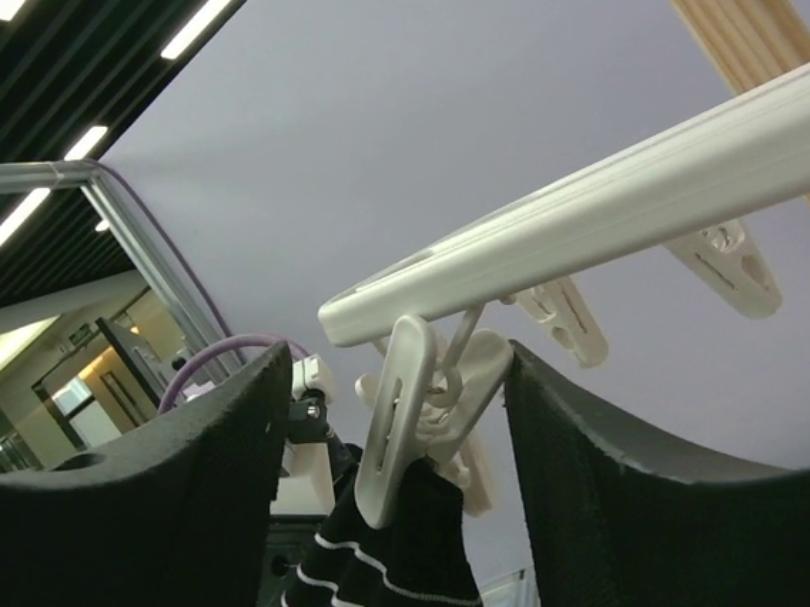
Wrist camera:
Measured at the fingertips, my distance to the clip located at (554, 302) is seven centimetres.
